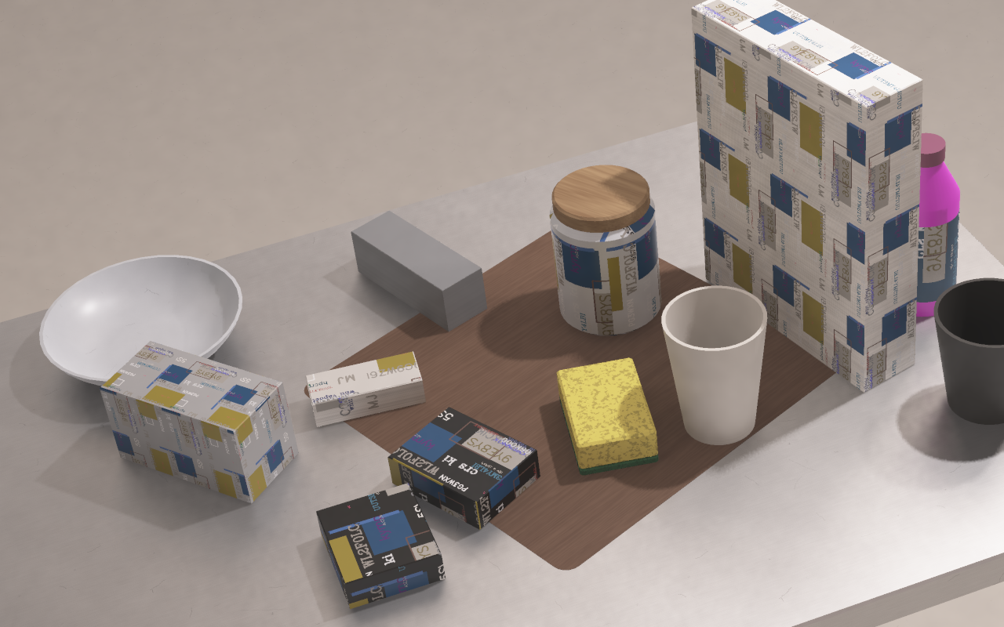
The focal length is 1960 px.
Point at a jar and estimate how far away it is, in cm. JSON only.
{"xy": [605, 250], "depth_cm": 157.7}
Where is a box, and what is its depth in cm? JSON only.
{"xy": [365, 389], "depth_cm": 157.9}
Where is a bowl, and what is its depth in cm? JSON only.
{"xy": [140, 314], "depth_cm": 172.7}
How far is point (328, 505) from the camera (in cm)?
151.1
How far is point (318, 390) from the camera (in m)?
1.584
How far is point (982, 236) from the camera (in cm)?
295.7
